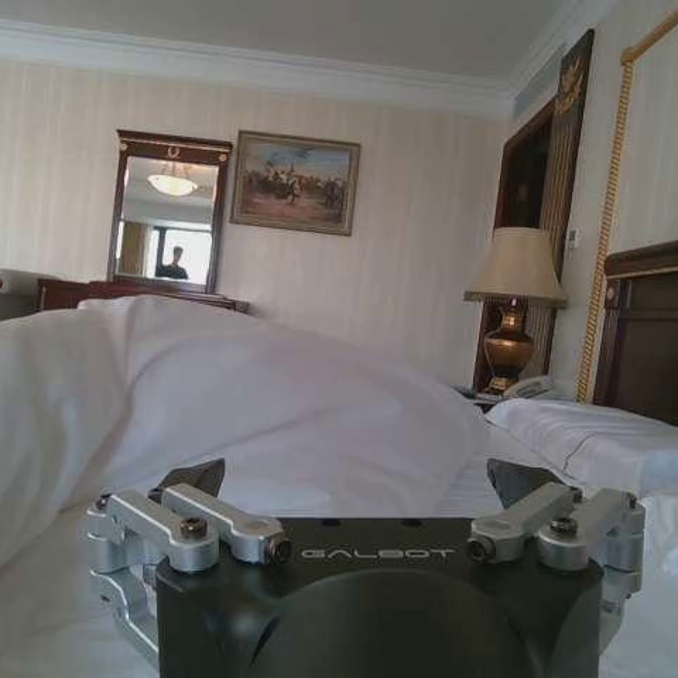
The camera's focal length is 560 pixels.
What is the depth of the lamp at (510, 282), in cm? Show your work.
Actual span ≈ 56.5 cm
Endpoints: (497, 230), (530, 357)
Span in pixels = sqrt((530 - 497)^2 + (357 - 230)^2) = 131 px
Depth = focal length * actual span / span in pixels = 560 * 56.5 / 131 = 241.5 cm
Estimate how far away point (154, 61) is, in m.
3.570
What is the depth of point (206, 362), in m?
0.473
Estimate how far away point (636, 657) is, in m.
0.532
